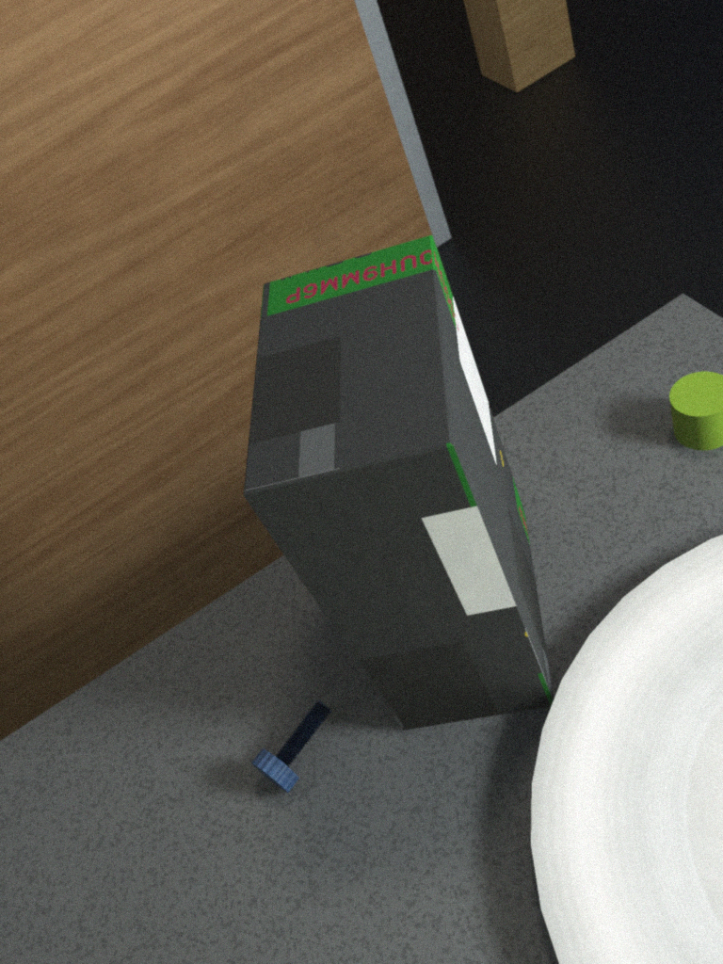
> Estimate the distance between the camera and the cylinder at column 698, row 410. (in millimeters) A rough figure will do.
407 mm.
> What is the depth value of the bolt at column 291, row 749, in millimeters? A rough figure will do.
381 mm or so.
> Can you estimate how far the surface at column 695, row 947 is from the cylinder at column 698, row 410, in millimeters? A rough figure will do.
Around 214 mm, point to point.
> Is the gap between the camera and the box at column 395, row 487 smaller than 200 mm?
no
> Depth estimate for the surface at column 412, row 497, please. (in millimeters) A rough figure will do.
271 mm.
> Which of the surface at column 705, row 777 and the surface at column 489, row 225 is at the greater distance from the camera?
The surface at column 489, row 225 is farther.
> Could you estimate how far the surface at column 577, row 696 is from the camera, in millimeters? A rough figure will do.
The depth is 353 mm.
